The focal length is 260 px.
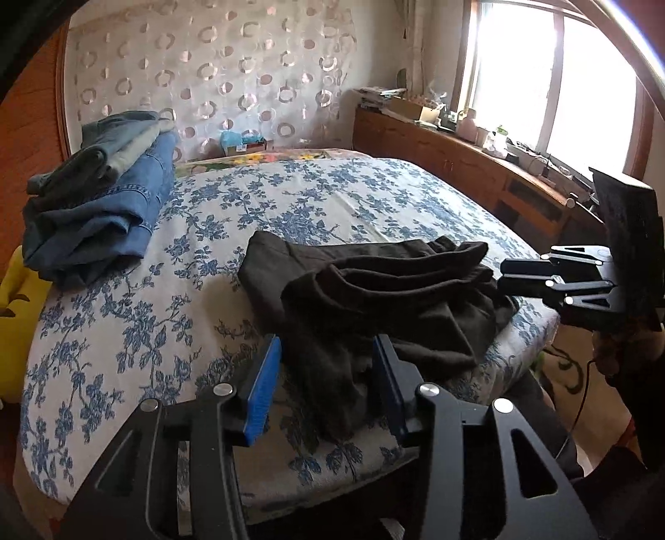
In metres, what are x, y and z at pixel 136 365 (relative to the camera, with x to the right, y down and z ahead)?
(-0.132, 0.060, 0.137)

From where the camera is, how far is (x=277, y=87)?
4.903ft

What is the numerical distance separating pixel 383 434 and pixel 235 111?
2.035m

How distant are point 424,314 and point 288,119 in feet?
6.660

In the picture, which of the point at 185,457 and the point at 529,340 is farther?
the point at 529,340

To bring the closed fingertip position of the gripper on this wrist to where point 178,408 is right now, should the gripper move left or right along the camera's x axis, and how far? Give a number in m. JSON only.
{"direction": "left", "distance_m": 0.049}

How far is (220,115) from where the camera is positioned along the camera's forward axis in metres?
1.468

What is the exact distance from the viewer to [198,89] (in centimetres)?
125.2

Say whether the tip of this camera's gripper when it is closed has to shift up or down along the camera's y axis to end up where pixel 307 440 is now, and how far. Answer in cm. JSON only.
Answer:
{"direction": "down", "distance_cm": 5.4}

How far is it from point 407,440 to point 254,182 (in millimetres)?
376

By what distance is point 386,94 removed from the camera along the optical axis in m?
1.579

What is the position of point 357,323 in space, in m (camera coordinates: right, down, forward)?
(0.019, 0.027, 0.157)

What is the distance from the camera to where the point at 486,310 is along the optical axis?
6.82 inches

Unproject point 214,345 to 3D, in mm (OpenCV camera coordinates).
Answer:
(-76, 45, 161)

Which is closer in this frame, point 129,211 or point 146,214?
point 129,211

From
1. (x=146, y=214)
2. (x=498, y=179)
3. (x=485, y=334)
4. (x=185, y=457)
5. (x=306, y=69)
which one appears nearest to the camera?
(x=185, y=457)

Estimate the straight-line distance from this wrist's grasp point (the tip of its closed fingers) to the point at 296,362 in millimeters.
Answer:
28

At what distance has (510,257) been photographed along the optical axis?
28.4 centimetres

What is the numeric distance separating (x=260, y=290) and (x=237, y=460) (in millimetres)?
112

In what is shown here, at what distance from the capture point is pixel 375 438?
12.5 centimetres

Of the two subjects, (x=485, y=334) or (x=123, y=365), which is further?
(x=485, y=334)

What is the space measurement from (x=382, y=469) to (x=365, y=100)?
2.356m

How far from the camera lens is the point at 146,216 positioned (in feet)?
0.706

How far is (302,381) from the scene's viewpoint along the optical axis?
0.143m

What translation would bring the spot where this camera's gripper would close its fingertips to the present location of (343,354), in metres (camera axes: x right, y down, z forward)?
(0.010, 0.008, 0.012)

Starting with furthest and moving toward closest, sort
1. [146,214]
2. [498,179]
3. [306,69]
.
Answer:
[306,69] > [498,179] > [146,214]

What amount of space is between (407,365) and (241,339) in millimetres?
118
